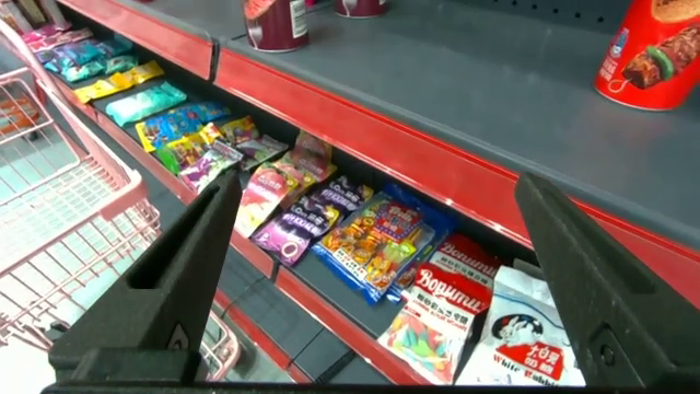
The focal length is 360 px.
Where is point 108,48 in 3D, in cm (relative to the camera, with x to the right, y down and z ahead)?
(-90.7, -56.0, 134.9)

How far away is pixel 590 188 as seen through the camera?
8.23 inches

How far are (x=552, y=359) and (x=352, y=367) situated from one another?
546 millimetres

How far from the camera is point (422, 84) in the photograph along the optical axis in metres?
0.31

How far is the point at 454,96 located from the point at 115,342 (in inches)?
11.09

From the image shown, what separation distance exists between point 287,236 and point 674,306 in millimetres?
649

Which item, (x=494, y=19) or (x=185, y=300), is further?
(x=494, y=19)

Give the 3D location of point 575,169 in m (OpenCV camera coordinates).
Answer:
(0.140, -0.018, 0.225)

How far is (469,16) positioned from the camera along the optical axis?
44.8 cm

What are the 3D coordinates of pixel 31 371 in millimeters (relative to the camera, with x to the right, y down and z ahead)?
(-909, 492, 1031)

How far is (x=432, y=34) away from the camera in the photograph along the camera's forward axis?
400 millimetres

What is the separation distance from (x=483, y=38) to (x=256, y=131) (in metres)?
0.71

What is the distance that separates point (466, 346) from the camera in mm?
546

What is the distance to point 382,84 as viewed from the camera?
0.999ft

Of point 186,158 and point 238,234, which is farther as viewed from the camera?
point 186,158

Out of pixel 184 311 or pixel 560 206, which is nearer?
pixel 184 311

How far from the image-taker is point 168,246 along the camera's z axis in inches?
3.53

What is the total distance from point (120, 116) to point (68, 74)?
1.409 ft

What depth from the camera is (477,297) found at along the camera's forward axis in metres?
0.56

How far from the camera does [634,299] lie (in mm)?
76

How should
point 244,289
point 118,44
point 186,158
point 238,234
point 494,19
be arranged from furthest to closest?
point 118,44
point 244,289
point 186,158
point 238,234
point 494,19

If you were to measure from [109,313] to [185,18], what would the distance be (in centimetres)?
46.4

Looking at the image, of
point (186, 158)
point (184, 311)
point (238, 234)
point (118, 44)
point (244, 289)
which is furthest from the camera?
point (118, 44)
